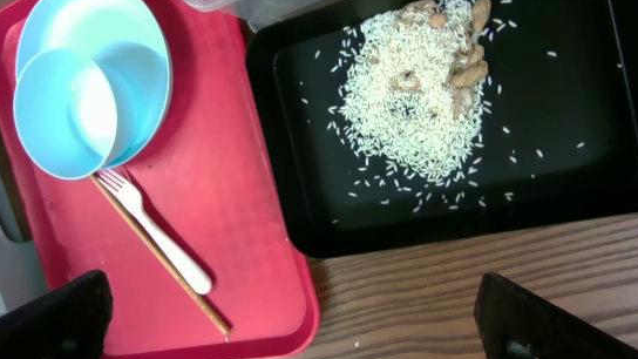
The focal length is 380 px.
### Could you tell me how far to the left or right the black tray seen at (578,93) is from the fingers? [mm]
right: 204 millimetres

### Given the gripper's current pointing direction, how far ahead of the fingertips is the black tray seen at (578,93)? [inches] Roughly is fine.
roughly 8 inches

